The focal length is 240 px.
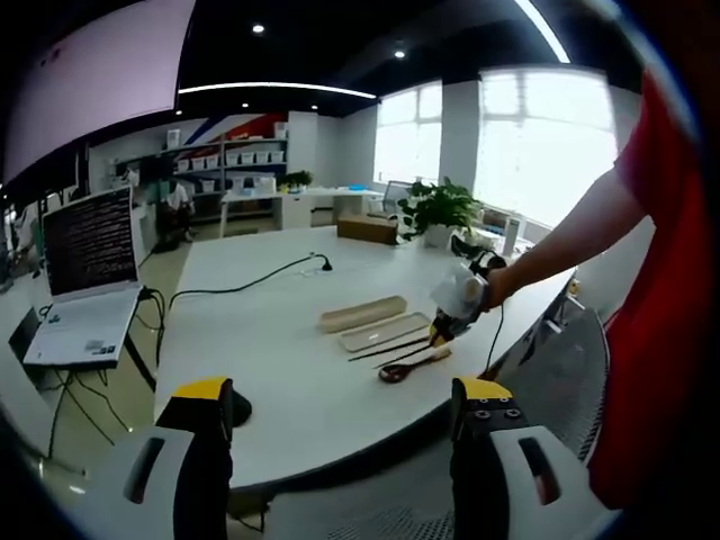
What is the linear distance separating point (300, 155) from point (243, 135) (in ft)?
5.587

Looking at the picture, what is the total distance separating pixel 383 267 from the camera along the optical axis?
2.951 feet

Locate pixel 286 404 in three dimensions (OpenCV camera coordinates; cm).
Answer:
(-11.2, 21.8, 34.1)

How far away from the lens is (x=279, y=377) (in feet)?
1.293

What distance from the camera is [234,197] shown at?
3186mm

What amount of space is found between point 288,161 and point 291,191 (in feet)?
9.137

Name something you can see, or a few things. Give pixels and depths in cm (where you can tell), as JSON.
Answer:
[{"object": "case", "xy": [381, 332], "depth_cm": 53.6}, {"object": "cardboard box", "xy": [367, 227], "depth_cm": 121.0}, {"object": "potted plant", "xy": [439, 209], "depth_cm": 116.0}, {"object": "black cable", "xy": [242, 287]}, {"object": "open laptop", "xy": [84, 270]}, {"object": "spoon", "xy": [408, 367], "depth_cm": 43.0}]

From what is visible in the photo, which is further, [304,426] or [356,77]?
[356,77]

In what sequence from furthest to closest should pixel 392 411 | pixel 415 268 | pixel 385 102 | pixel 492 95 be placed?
1. pixel 385 102
2. pixel 492 95
3. pixel 415 268
4. pixel 392 411

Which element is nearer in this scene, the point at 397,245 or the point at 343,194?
the point at 397,245

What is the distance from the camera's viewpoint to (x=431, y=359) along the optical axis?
1.483ft

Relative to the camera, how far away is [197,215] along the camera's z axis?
506.5 centimetres

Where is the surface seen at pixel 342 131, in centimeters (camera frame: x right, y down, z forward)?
(-32.3, -400.3, 585.2)

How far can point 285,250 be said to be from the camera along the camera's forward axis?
101.8 centimetres

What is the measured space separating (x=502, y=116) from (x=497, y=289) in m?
3.144

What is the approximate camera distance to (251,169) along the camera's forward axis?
5337 mm

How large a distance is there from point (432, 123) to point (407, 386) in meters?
4.149

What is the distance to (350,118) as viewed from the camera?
5.435m
